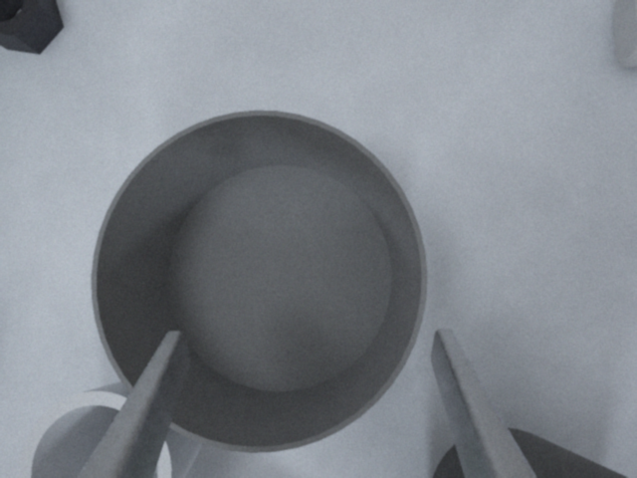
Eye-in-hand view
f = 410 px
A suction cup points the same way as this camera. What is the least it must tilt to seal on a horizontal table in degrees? 7°
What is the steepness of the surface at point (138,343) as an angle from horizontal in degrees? 84°
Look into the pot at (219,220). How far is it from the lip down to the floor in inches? 1.8 inches
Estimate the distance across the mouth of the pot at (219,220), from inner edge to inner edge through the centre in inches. 4.4 inches
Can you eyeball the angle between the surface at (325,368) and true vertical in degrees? 90°
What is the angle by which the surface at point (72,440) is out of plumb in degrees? 6°
